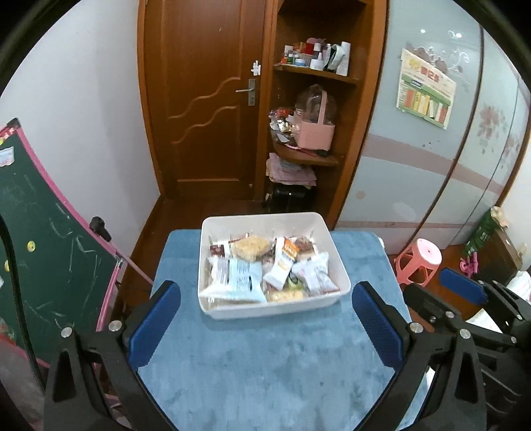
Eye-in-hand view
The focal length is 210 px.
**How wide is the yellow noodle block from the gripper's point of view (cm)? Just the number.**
9.8

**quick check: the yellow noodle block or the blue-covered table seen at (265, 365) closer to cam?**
blue-covered table

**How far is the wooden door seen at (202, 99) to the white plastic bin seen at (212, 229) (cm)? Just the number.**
109.7

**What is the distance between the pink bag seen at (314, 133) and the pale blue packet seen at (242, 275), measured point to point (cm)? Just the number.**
78.5

